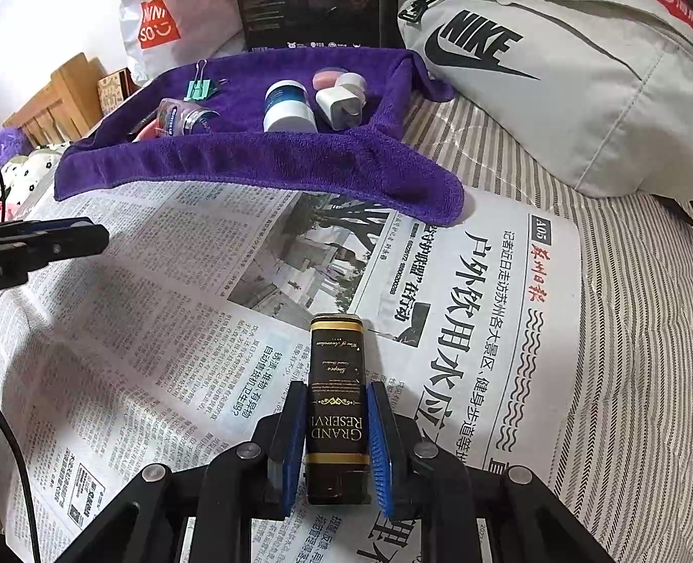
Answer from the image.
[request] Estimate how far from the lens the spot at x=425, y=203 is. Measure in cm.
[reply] 16
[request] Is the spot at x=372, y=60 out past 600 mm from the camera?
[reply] Nope
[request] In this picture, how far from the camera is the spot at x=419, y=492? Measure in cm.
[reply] 6
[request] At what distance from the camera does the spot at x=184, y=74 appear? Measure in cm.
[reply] 31
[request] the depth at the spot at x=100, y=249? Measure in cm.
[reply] 15
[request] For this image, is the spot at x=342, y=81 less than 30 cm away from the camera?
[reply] Yep
